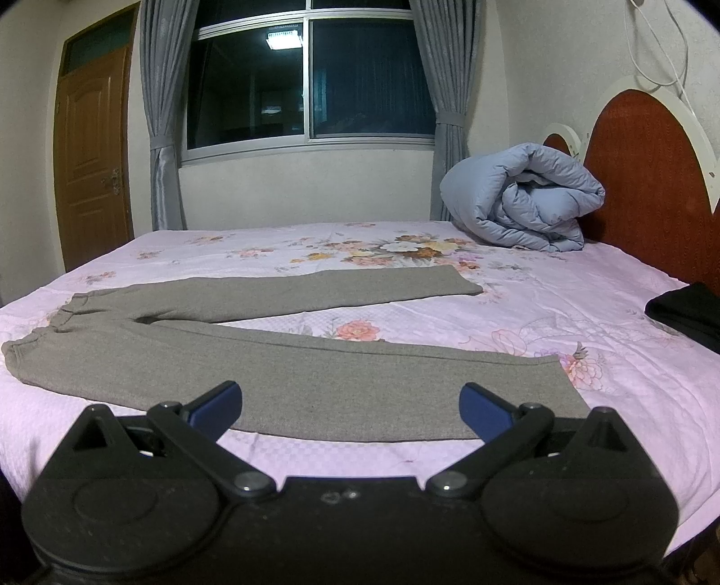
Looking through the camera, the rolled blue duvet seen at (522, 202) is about 86.1 centimeters away.
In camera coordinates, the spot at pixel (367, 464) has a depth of 23.2 centimeters.
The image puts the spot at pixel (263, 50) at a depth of 152.0 centimeters.
